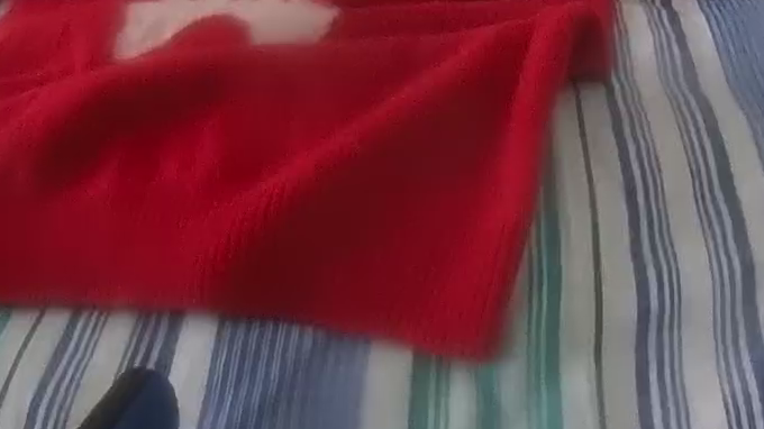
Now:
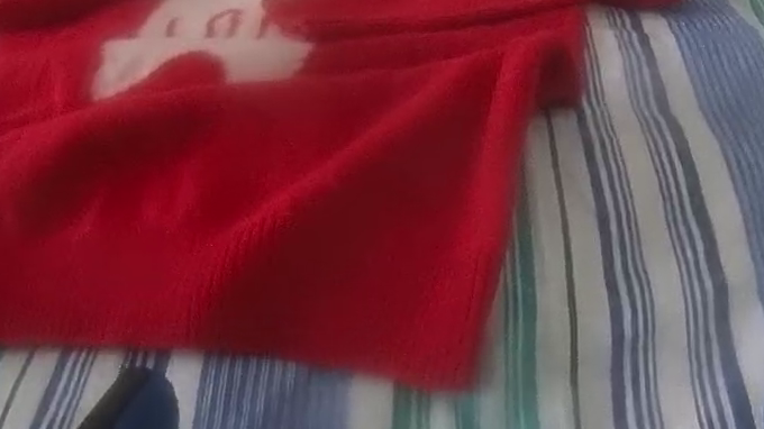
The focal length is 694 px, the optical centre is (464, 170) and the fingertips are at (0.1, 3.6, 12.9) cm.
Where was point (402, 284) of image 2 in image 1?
[424, 251]
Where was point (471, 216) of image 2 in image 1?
[496, 186]
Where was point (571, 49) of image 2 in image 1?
[600, 24]
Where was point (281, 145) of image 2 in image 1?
[305, 108]
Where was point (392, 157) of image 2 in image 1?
[418, 123]
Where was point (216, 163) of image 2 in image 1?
[237, 124]
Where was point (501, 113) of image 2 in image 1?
[530, 84]
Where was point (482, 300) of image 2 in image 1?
[505, 272]
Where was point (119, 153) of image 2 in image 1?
[139, 112]
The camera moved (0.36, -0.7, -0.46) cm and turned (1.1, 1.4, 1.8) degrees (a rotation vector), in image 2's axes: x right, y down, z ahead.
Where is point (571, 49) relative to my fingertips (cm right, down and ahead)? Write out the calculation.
Same point in image 1: (600, 24)
Lens distortion: too large to triangulate
Estimated depth: about 32.0 cm
Right of the camera = (x - centre x) * depth / focal length = (571 - 464) * 32.0 / 694 = 4.9 cm
Down from the camera = (y - centre y) * depth / focal length = (49 - 170) * 32.0 / 694 = -5.6 cm
From the fingertips = (right, down, depth) - fingertips = (4.9, -5.6, 32.0) - (0.1, 3.6, 12.9) = (4.8, -9.2, 19.1) cm
Between the fingers? no
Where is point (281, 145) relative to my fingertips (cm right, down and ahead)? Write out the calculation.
Same point in image 1: (305, 108)
Lens distortion: small
Without the rotation = (305, 108) rotated by (-1.1, -1.4, -1.8) degrees = (286, 126)
Disparity in y = 126 - 145 = -19 px
Pixels from centre = 126 - 170 = -44 px
Depth = (focal length * move down - pixels from centre * move ahead) / disparity = (694 * (-0.7) - (-44) * (-0.46)) / (-19) = (-485.8 - 20.24) / (-19) = -506.04 / (-19) = 26.6 cm
Right of the camera: about -7.2 cm
Down from the camera: about -1.0 cm
From the fingertips = (right, down, depth) - fingertips = (-7.2, -1.0, 26.6) - (0.1, 3.6, 12.9) = (-7.3, -4.6, 13.7) cm
Between the fingers? no
